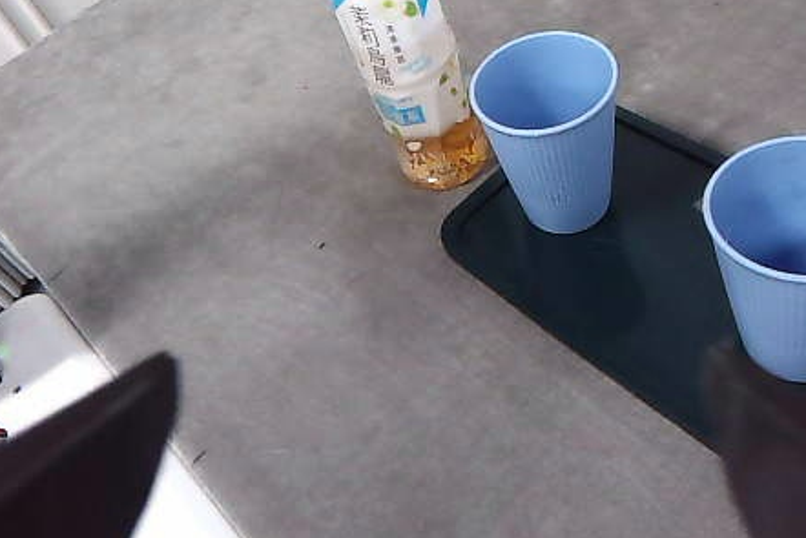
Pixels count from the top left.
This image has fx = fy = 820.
The off-center distance of the jasmine bottle located at (400, 51) from the gripper centerline is 0.024 meters to the left.
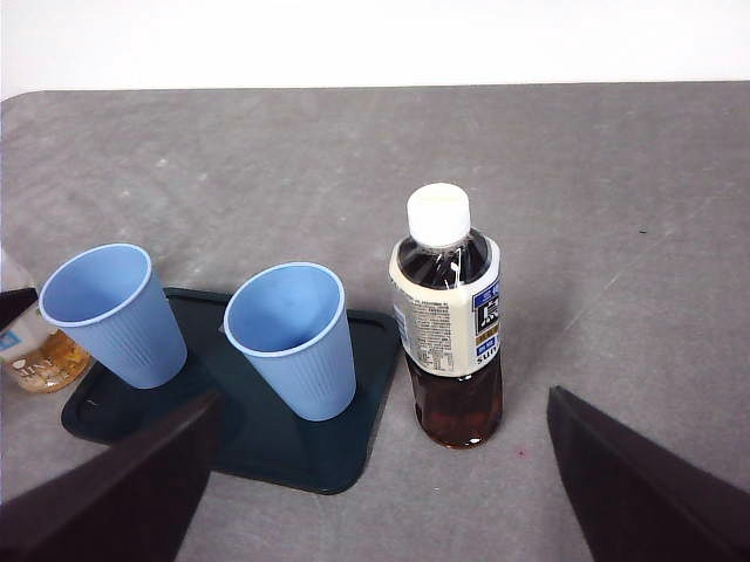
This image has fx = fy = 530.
The off-center distance of the dark tea bottle located at (451, 335) from the gripper centerline is 0.036 meters to the right.
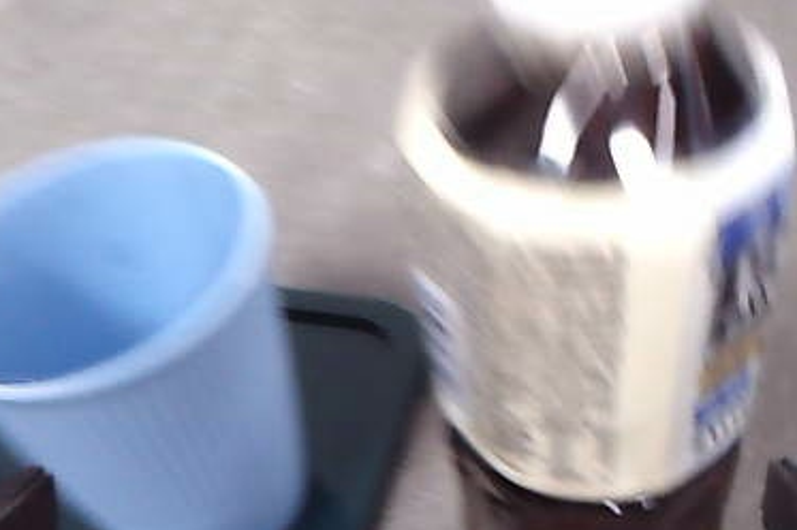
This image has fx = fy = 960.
The off-center distance of the dark bottle located at (605, 334) from the gripper centerline is 0.031 meters to the right.
